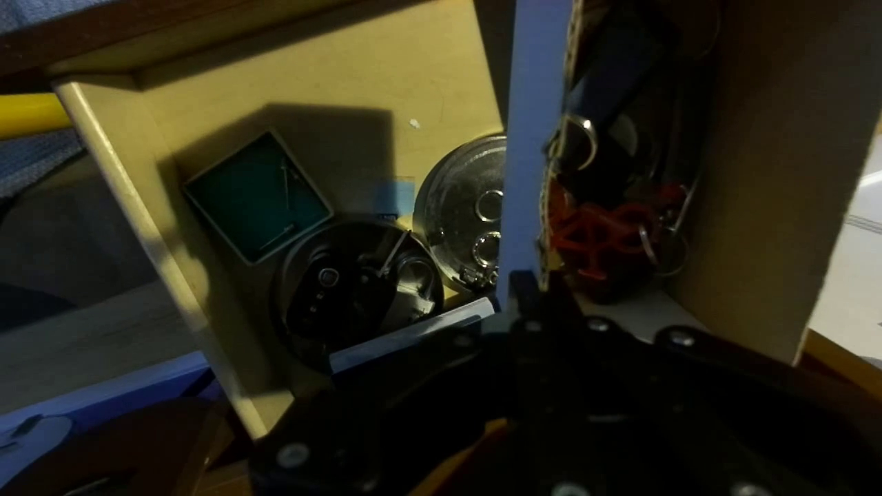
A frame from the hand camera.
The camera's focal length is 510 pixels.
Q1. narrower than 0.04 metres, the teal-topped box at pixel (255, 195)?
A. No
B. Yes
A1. A

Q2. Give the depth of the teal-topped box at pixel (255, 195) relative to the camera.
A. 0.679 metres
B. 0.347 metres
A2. B

